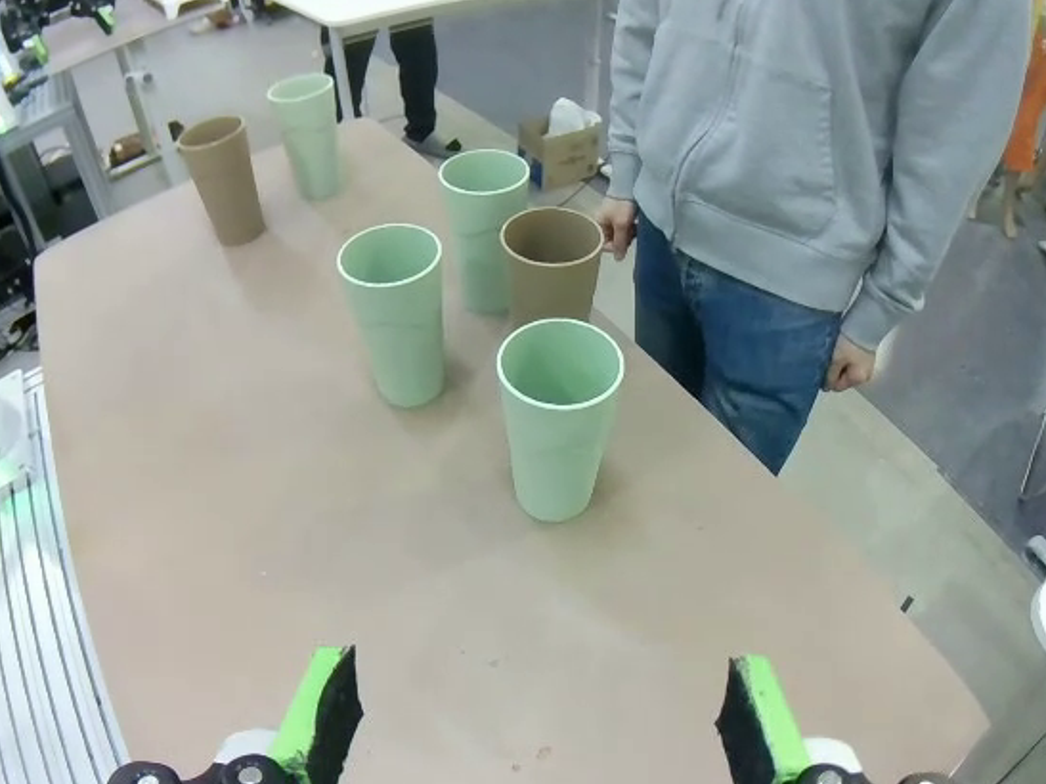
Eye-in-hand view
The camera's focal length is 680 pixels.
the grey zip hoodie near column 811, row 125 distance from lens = 58.1 centimetres
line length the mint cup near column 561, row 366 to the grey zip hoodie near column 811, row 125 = 38.4 centimetres
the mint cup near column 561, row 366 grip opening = 7.5 centimetres
